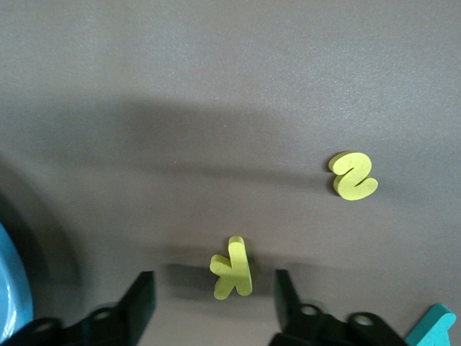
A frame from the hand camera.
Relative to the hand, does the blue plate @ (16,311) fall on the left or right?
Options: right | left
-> left
